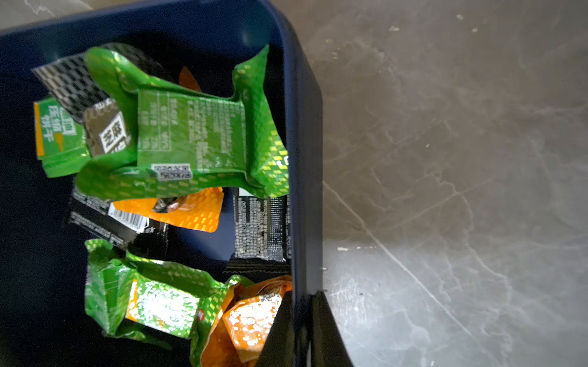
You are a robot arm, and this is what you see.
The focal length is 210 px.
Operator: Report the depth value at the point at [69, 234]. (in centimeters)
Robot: 15.3 cm
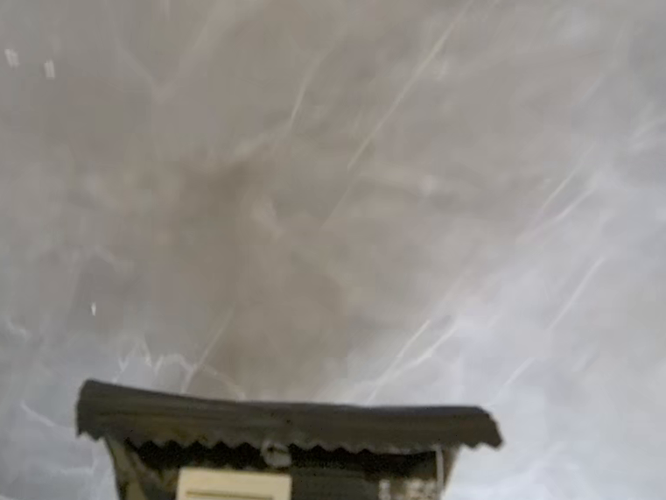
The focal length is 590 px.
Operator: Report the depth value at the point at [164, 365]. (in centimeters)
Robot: 14.0 cm
